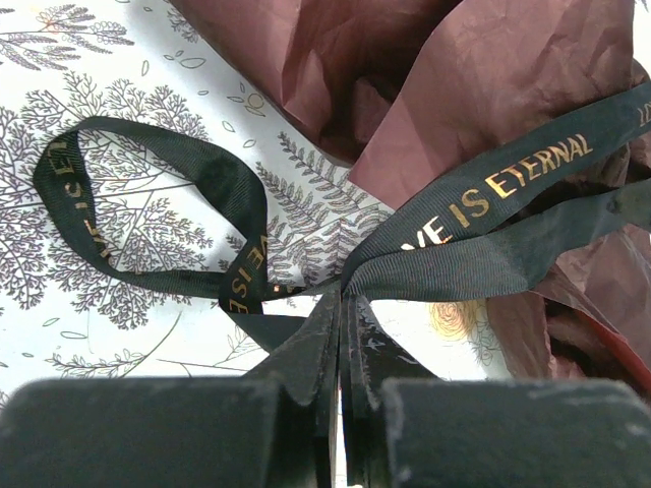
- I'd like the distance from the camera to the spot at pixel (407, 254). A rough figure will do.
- It's 147 mm away.
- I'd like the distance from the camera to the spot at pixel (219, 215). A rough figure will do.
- It's 206 mm away.
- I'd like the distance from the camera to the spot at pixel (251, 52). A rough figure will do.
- It's 159 mm away.
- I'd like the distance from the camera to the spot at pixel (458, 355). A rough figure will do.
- It's 257 mm away.
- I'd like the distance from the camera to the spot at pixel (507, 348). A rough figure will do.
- It's 237 mm away.
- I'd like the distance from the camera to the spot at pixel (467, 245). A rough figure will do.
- It's 151 mm away.
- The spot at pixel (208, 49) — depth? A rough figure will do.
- Its depth is about 207 mm.
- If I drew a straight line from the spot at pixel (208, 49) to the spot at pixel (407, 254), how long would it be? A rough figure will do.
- Close to 138 mm.
